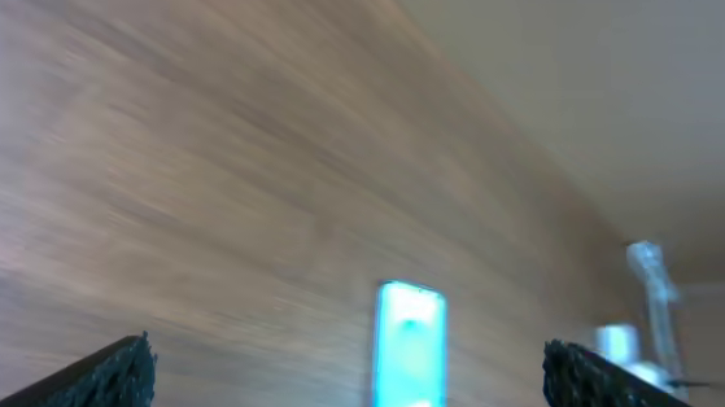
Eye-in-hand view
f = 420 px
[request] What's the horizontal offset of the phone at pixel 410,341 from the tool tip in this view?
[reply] right: 1.6 inches
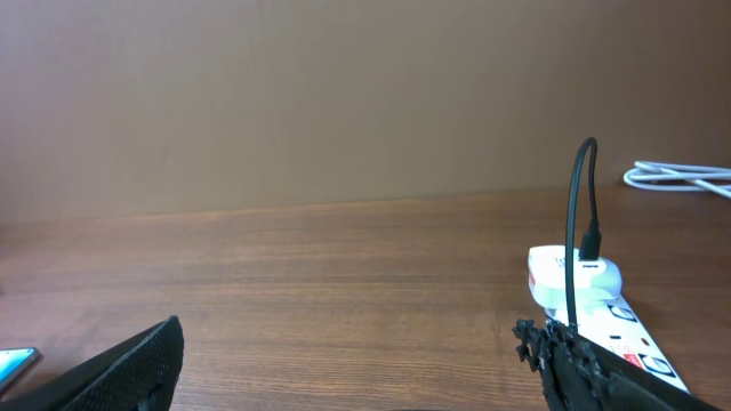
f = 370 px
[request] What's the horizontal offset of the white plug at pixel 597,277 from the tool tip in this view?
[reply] right: 7.8 inches
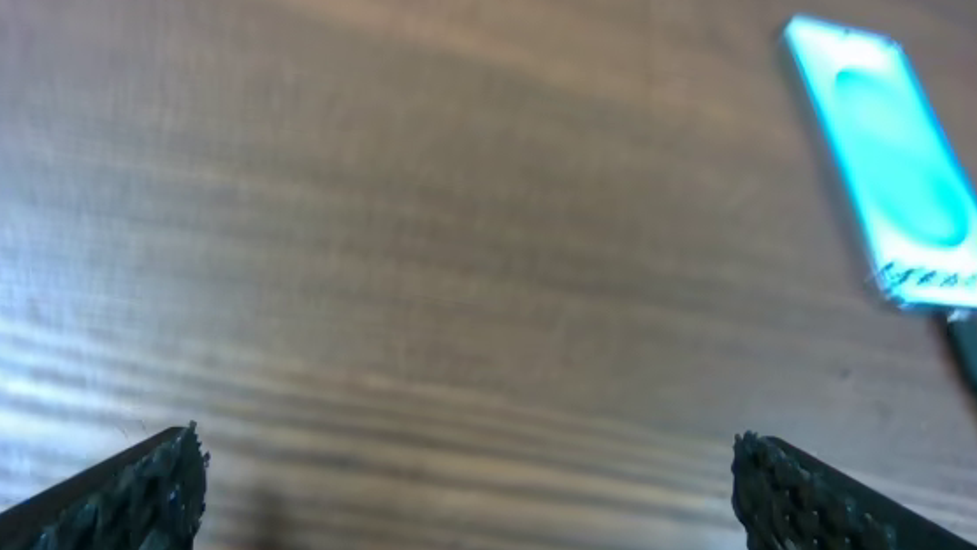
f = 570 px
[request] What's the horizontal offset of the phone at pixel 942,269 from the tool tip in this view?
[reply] right: 6.9 inches
